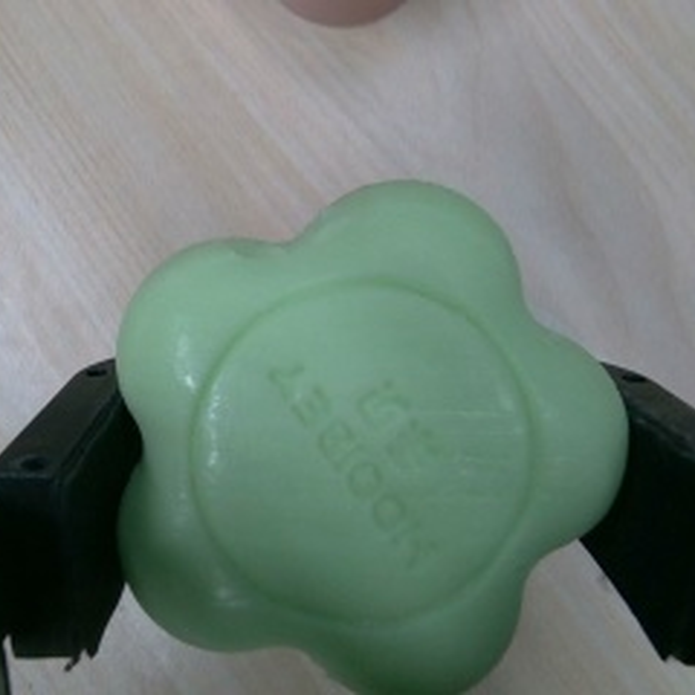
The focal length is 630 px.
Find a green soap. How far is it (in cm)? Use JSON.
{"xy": [383, 430], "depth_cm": 7.0}
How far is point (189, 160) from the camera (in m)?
0.153
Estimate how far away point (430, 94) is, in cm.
15.2
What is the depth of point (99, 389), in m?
0.082
